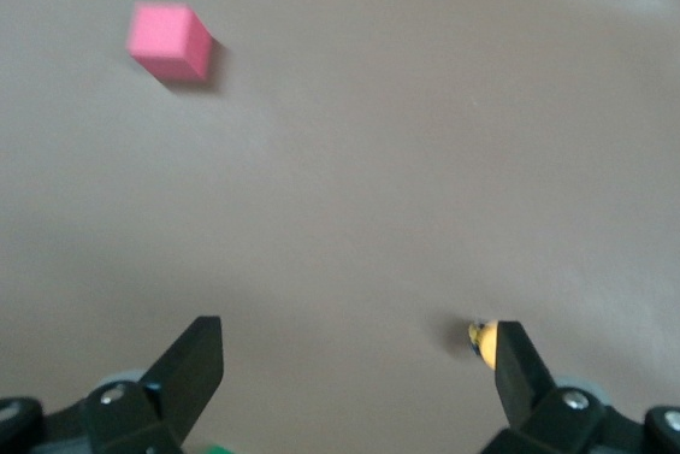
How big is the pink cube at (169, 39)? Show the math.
Real size ≈ 8.2 cm
Endpoints: (166, 78), (172, 3)
Apparent size = √((172 − 166)² + (78 − 3)²) = 75 px
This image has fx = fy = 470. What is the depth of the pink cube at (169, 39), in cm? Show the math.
Depth = focal length × real size ÷ apparent size = 470 × 8.2 ÷ 75 = 51.4 cm
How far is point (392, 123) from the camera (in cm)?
52.9
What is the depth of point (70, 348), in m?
0.478
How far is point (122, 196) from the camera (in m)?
0.514
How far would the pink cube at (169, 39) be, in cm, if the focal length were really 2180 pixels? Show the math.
Depth = focal length × real size ÷ apparent size = 2180 × 8.2 ÷ 75 = 238.3 cm
